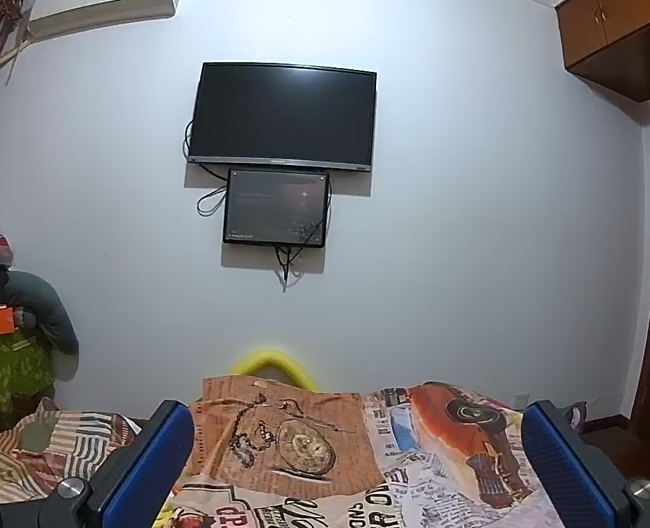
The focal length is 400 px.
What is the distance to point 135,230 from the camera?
1.520 meters

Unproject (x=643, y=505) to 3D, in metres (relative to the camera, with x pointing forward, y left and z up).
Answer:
(0.059, -0.078, -0.059)

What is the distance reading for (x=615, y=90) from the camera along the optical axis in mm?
1707

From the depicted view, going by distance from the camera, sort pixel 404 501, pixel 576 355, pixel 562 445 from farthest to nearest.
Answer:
1. pixel 576 355
2. pixel 404 501
3. pixel 562 445

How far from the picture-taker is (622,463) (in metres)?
1.411

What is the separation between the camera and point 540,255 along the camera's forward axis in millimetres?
1691

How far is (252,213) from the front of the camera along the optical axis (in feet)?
4.882

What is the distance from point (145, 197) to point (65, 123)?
609 millimetres

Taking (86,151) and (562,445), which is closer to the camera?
(562,445)

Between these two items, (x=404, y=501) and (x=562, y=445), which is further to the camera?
(x=404, y=501)

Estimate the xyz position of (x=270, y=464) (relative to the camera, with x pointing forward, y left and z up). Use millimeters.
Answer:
(656, 107, -366)

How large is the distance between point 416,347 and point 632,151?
1760mm

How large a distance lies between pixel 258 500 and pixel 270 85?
1.444m

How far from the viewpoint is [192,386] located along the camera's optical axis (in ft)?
5.124

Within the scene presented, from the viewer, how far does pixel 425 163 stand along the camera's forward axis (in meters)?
1.621

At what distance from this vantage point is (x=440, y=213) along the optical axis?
1.635 m

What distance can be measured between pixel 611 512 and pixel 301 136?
1.547 meters
